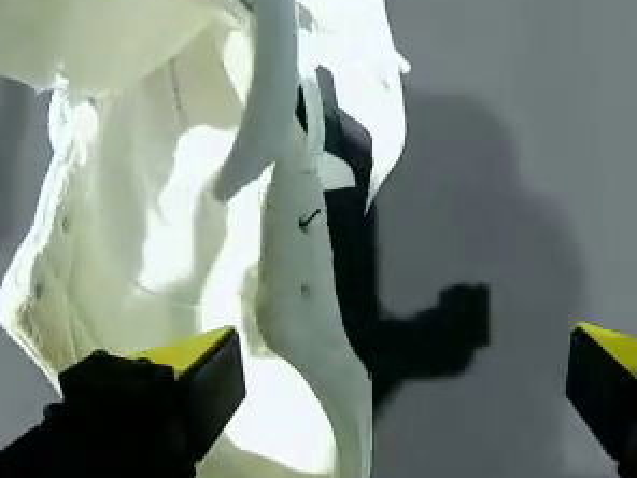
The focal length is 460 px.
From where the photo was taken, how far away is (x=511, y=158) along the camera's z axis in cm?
18.5

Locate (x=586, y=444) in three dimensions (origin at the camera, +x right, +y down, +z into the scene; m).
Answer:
(0.129, 0.113, 0.189)

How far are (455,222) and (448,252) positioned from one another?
13 mm

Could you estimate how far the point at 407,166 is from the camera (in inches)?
7.40

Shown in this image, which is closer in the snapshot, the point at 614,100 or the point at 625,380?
the point at 625,380

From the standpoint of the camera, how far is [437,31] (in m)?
0.184

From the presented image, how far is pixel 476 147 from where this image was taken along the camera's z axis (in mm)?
185

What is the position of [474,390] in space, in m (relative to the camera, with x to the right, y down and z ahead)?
(0.067, 0.071, 0.191)

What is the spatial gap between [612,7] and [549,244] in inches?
5.12

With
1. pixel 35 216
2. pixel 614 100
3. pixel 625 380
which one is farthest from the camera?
pixel 35 216

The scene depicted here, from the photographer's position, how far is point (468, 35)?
183 mm

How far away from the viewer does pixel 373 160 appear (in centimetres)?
18.7

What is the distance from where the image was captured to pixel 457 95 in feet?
0.606

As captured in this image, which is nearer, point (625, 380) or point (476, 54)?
point (625, 380)

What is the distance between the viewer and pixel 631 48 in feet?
0.579

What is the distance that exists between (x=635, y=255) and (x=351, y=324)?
140 millimetres

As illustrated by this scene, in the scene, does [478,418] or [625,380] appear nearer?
[625,380]

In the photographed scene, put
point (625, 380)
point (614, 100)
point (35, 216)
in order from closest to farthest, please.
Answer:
point (625, 380) < point (614, 100) < point (35, 216)

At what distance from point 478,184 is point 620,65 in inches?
3.95

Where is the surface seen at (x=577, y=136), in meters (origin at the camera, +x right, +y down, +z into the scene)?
(0.118, -0.045, 0.182)

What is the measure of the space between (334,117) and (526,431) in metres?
0.172

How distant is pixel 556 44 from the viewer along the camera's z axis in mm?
180
